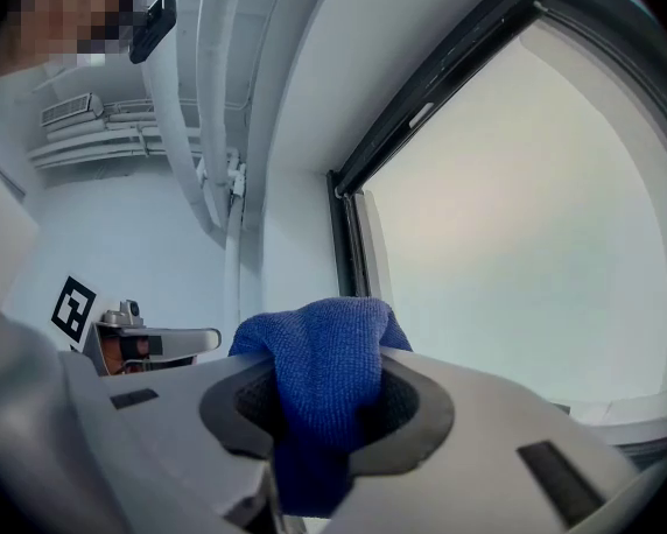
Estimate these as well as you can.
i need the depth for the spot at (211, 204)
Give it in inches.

About 49.4 in.

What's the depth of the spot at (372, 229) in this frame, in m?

About 0.636 m.

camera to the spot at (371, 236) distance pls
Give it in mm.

About 638 mm.

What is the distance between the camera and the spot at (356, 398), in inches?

About 2.7 in.

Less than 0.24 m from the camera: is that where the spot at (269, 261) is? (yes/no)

No.

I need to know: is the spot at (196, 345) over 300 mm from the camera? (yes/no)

No.

